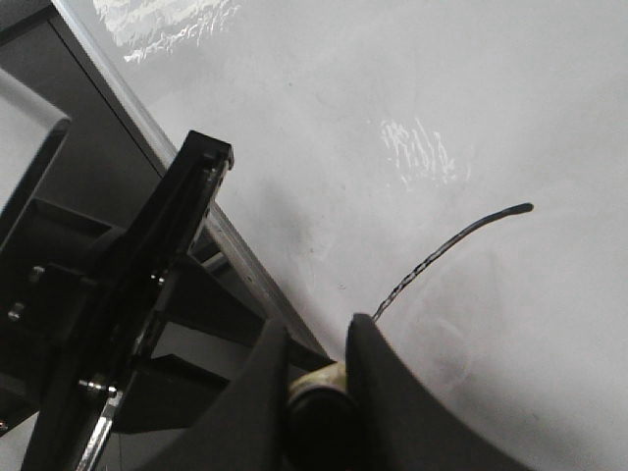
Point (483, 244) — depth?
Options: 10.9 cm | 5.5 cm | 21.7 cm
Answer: 21.7 cm
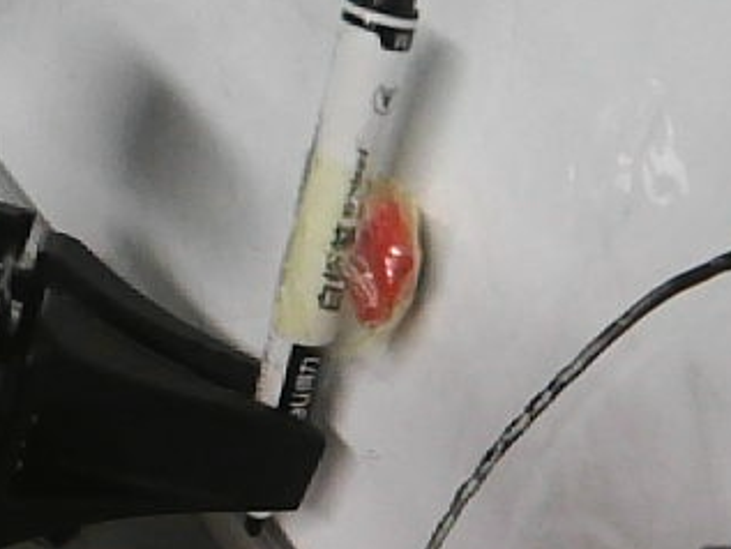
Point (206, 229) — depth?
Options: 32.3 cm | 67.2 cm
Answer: 32.3 cm
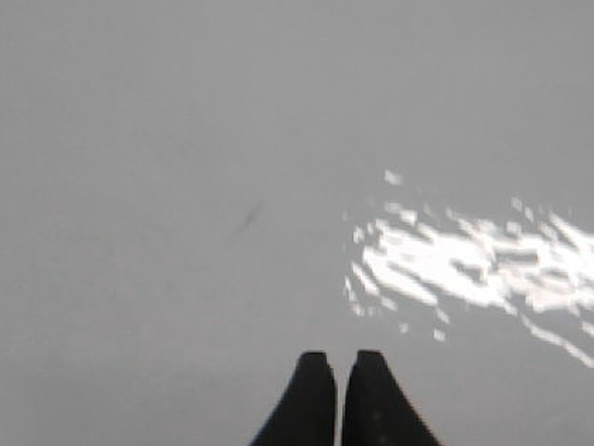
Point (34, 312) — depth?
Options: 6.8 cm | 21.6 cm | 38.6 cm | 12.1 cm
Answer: 21.6 cm
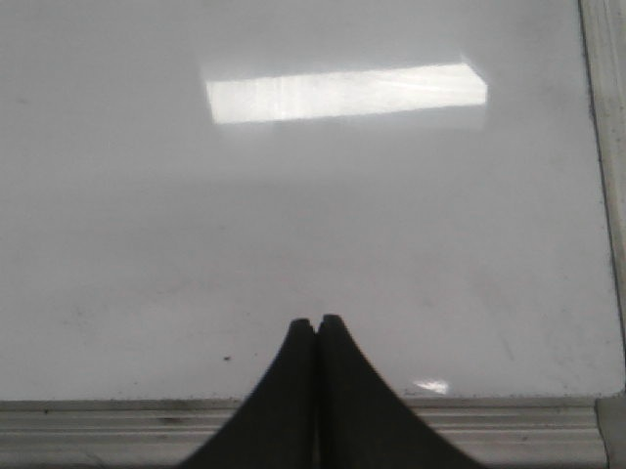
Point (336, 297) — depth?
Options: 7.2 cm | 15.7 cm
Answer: 15.7 cm
